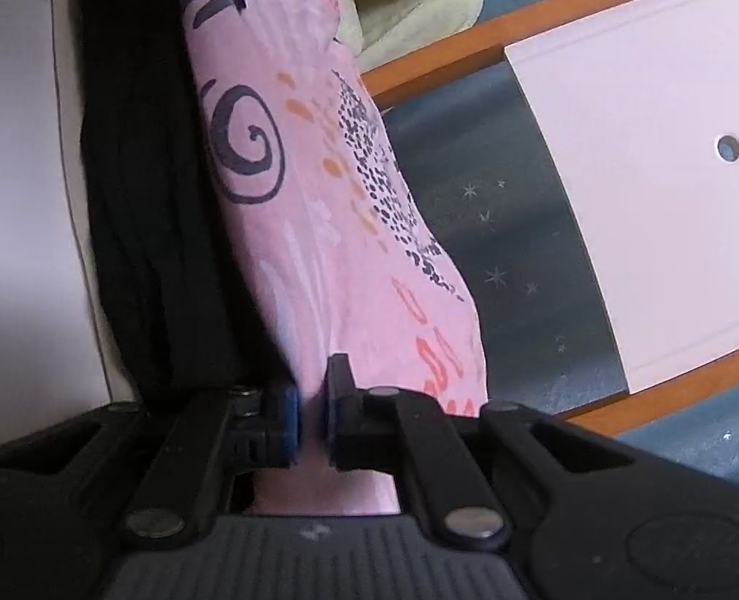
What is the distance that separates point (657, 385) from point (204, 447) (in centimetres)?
51.6

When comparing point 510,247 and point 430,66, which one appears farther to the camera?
point 510,247

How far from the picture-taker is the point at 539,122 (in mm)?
498

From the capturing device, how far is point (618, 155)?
1.575ft

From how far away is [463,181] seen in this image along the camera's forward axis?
716 mm

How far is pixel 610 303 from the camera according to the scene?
49.8 cm

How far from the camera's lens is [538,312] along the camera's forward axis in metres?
0.712

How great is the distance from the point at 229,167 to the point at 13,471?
8.7 centimetres

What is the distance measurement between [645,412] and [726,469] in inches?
14.98

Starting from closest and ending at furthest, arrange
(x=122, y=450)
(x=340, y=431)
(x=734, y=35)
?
(x=122, y=450) < (x=340, y=431) < (x=734, y=35)

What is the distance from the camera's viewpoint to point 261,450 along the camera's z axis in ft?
0.307

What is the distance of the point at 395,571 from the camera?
0.054m

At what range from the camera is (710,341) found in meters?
0.469

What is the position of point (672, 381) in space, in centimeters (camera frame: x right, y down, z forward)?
(29.7, 8.6, 47.8)

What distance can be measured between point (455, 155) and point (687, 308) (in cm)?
37.1

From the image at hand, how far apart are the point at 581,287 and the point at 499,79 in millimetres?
292

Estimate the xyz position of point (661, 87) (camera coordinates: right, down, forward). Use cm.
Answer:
(29.2, -19.7, 45.7)

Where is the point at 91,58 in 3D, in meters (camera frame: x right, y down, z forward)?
(-0.092, -0.080, 0.155)

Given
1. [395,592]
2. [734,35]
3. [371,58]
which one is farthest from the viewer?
[371,58]

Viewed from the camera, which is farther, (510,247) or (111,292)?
(510,247)

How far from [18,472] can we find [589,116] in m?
0.534

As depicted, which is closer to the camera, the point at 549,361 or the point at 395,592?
the point at 395,592

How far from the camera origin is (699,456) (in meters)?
0.702
